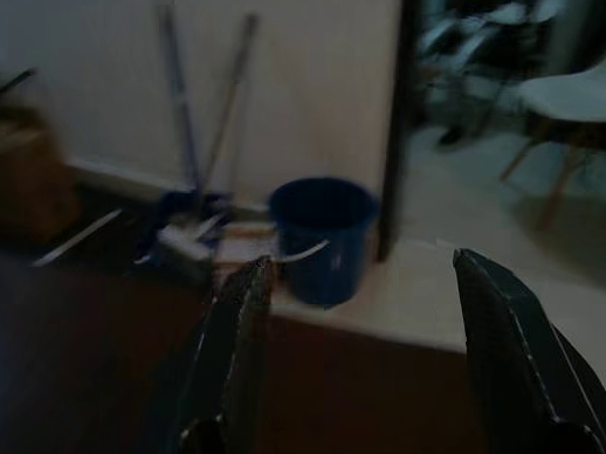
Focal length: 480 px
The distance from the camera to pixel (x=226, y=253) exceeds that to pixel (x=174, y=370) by 120 cm.
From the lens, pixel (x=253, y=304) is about 9 cm away.
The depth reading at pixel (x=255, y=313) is 9 cm.
